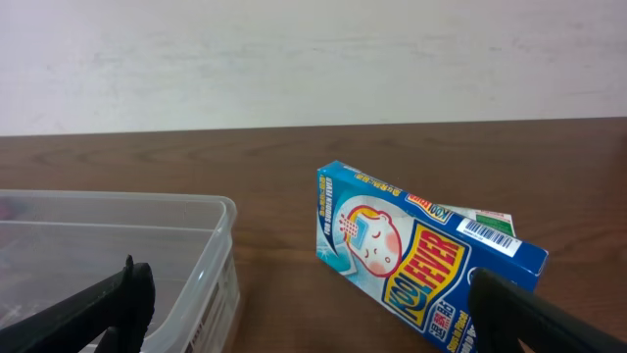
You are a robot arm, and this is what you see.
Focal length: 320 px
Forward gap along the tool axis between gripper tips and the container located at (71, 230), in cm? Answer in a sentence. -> Only counting the approach direction, the container located at (71, 230) is forward of the fingertip plane by 15.7 cm.
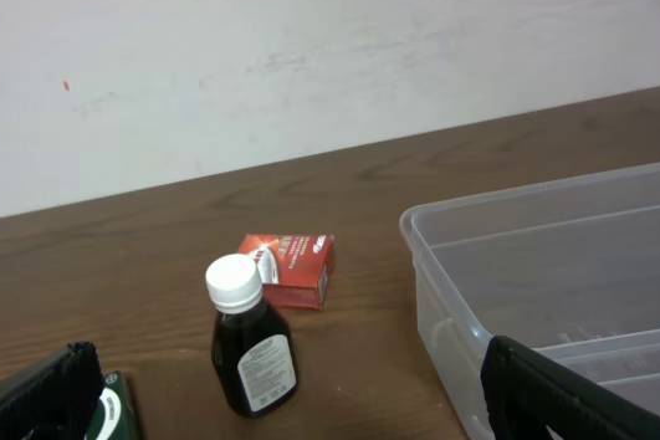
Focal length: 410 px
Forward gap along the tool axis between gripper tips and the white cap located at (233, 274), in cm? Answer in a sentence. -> Only counting the approach direction, the white cap located at (233, 274) is forward of the fingertip plane by 11.5 cm.
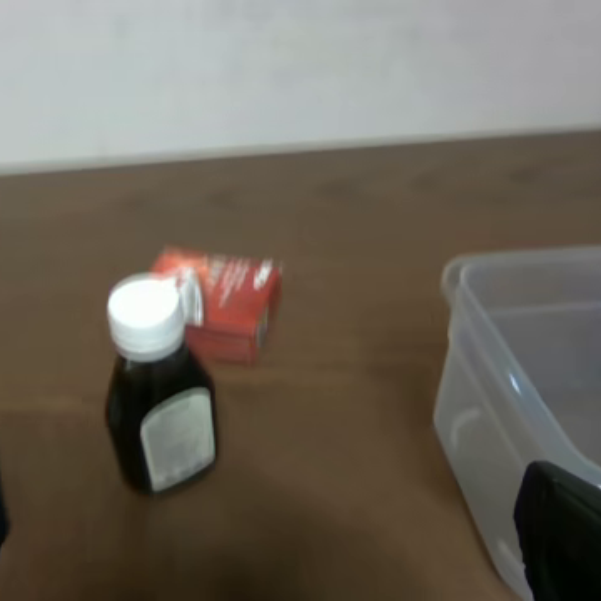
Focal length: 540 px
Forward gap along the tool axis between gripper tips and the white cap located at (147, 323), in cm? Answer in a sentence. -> Only counting the approach direction, the white cap located at (147, 323) is forward of the fingertip plane by 11.3 cm.
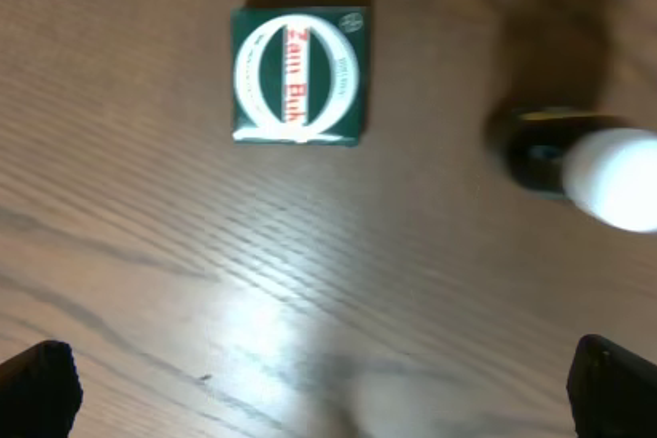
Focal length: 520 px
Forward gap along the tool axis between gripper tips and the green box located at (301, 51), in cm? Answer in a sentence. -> Only counting the approach direction, the green box located at (301, 51) is forward of the fingertip plane by 17.0 cm.
